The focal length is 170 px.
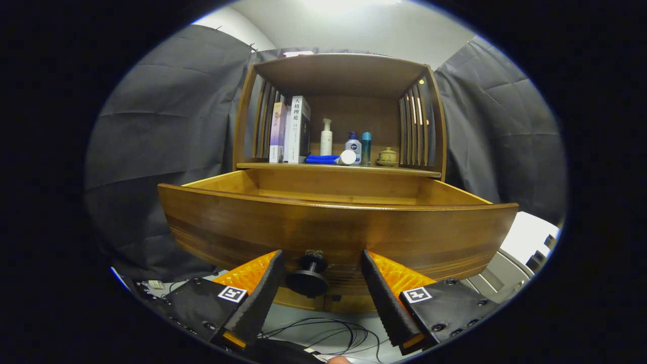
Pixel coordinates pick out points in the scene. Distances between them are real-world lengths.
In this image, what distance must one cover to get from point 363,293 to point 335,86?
2.435 ft

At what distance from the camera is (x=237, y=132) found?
1.236 feet

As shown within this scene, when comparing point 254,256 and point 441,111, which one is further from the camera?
point 441,111

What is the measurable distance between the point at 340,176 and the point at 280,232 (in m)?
0.331

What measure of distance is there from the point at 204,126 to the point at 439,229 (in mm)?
1104

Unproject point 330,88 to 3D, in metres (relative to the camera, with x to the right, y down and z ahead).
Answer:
(0.010, -0.484, 0.583)

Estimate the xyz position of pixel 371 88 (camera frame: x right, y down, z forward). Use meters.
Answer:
(0.178, -0.473, 0.553)

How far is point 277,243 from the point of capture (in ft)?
0.484

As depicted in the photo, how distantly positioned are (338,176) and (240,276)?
0.392 m

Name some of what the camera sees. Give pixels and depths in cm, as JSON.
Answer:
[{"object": "jar", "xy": [387, 156], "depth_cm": 59.2}, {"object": "tabletop", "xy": [339, 168], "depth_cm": 37.1}]

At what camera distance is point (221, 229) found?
153 mm

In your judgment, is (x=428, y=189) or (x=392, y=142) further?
(x=392, y=142)

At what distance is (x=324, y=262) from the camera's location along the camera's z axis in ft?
0.466

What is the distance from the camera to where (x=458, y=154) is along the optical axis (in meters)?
0.861

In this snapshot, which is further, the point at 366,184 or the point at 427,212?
the point at 366,184

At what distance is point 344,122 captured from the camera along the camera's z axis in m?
0.672

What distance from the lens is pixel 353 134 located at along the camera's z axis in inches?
22.81

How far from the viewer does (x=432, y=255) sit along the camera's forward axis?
13.8 centimetres
